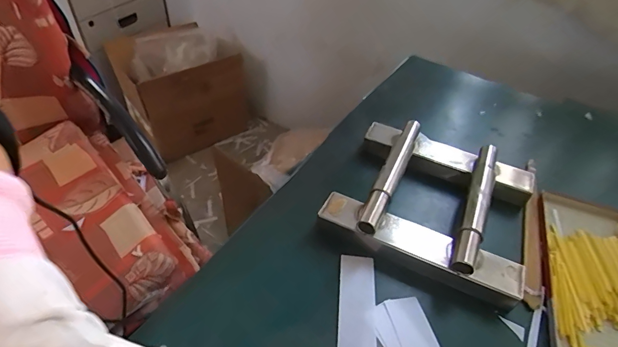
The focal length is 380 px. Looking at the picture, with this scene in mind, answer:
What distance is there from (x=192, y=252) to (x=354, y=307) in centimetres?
37.2

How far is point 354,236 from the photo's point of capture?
39.1 centimetres

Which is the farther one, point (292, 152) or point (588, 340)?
point (292, 152)

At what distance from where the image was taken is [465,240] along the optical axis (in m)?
0.360

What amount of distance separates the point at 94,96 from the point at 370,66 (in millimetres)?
1115

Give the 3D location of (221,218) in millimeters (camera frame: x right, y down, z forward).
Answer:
(-305, 156, 1324)

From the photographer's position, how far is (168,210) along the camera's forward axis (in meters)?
0.657

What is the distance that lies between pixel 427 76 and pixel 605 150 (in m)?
0.293

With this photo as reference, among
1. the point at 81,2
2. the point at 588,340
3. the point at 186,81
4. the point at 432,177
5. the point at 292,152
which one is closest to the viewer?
the point at 588,340

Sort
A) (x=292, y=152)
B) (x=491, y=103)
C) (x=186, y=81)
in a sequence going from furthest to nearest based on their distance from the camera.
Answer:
1. (x=186, y=81)
2. (x=292, y=152)
3. (x=491, y=103)

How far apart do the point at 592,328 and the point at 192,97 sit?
4.079ft

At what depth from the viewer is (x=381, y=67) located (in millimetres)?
1497

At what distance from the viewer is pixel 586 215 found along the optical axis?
436 mm

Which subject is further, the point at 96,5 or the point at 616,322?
the point at 96,5

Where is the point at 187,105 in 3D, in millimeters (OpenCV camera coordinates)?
(-425, -237, 1328)

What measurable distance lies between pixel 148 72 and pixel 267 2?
0.543 m

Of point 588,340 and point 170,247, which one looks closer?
point 588,340

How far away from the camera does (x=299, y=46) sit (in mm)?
1723

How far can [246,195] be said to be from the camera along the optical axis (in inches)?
39.68

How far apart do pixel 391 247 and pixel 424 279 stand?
44 millimetres

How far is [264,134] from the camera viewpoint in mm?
1643

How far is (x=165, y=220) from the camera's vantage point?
25.84 inches

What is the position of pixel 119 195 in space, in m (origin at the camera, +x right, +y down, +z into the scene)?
(-0.333, 0.038, 0.665)
